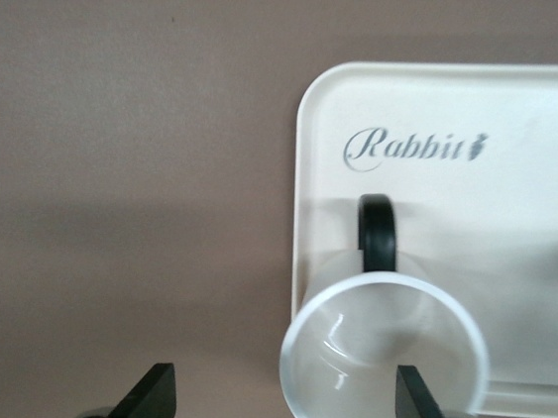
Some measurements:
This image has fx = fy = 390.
Quick one: fingertip distance to the cup, in cm?
approx. 10.9 centimetres
Operator question: is the black handle to the gripper's left in this view? (yes/no)
no
How far up or down in the gripper frame must the TCP shift to be aligned with the black handle, in cm?
up 6.5 centimetres
Going 4 centimetres along the direction the fingers point: short of the black handle still? (yes/no)
no
